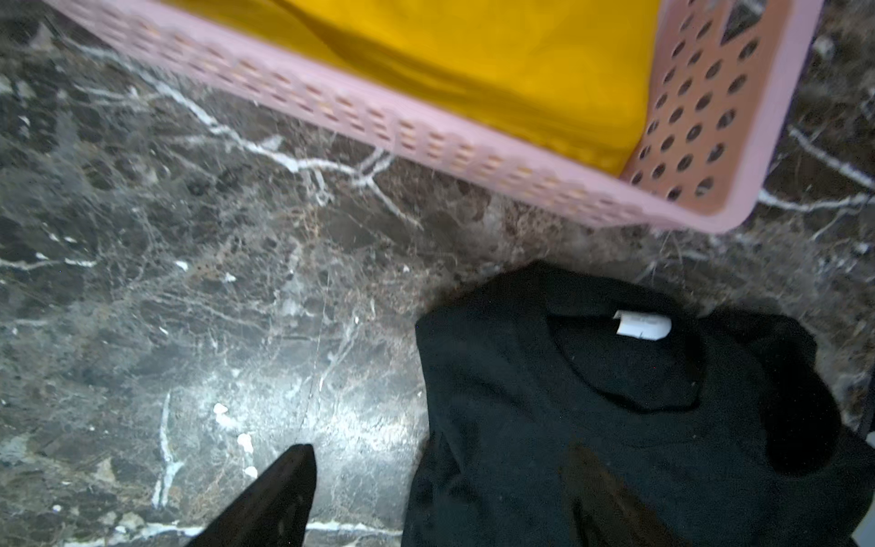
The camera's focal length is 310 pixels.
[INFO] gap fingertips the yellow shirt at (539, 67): 19.3 centimetres
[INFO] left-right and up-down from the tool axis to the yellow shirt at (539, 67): right 5.9 centimetres and up 11.2 centimetres
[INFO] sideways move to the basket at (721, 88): right 13.1 centimetres
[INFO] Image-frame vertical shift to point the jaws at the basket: up
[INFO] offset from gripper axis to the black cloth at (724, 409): right 15.4 centimetres and down 4.2 centimetres
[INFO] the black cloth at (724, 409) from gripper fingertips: 16.9 centimetres
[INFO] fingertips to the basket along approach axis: 10.0 centimetres
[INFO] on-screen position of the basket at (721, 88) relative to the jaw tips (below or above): above
